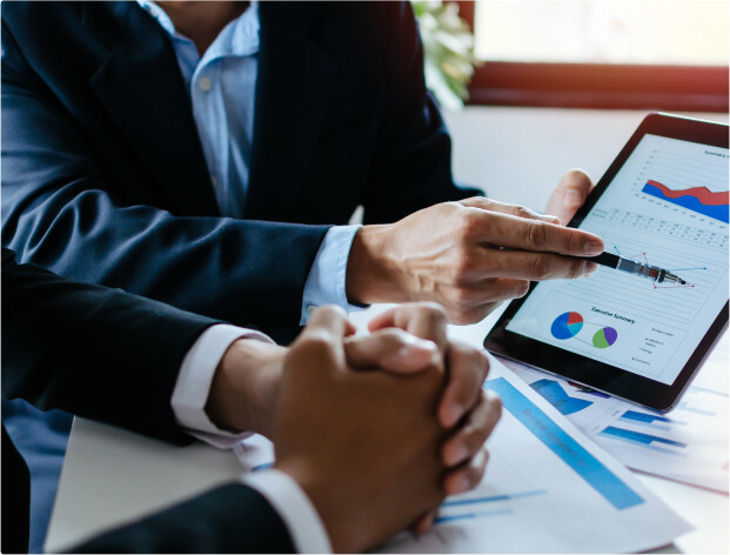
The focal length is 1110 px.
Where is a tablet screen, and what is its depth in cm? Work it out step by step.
Location: (650, 233)
Edge pixels: (594, 358), (709, 146)
Apparent span = √((709 - 594)² + (358 - 146)²) = 241 px
Physical span ≈ 15.5 cm
Depth = focal length × physical span / apparent span = 1110 × 15.5 / 241 = 71.4 cm
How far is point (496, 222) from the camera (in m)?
0.688
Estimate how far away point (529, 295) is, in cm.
74.3
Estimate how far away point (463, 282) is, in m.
0.713
